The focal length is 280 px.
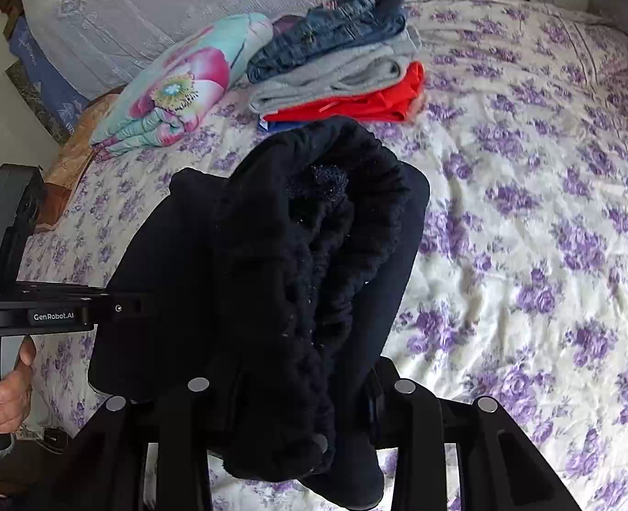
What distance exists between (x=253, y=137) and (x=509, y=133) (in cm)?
36.2

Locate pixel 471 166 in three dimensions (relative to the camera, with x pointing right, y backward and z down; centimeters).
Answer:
(17.3, -26.3, -9.7)

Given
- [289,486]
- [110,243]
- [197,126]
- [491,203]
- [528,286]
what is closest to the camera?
[289,486]

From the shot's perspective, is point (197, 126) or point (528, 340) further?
point (197, 126)

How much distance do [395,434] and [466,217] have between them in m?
0.228

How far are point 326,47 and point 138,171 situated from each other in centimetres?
41.5

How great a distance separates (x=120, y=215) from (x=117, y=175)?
16.5cm

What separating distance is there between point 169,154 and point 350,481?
0.530 metres

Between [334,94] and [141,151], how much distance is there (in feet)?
1.462

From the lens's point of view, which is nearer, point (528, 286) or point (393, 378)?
point (393, 378)

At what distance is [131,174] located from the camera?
18.46 inches

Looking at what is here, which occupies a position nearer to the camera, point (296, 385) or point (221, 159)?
point (296, 385)

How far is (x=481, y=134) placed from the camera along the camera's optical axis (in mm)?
278

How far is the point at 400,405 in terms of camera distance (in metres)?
0.072

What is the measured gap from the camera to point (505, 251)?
0.211m

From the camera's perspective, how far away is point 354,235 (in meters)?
0.123

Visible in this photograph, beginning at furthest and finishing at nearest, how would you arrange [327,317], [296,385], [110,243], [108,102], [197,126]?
[108,102] → [197,126] → [110,243] → [327,317] → [296,385]

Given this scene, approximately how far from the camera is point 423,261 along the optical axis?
23.1cm

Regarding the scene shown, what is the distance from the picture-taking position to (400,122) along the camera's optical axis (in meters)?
0.322

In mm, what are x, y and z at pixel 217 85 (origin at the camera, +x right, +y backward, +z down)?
(-187, -465, -338)

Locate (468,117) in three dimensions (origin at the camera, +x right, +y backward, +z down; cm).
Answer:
(20.2, -29.7, -18.0)

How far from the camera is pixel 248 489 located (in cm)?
16.4

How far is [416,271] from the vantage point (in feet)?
0.750
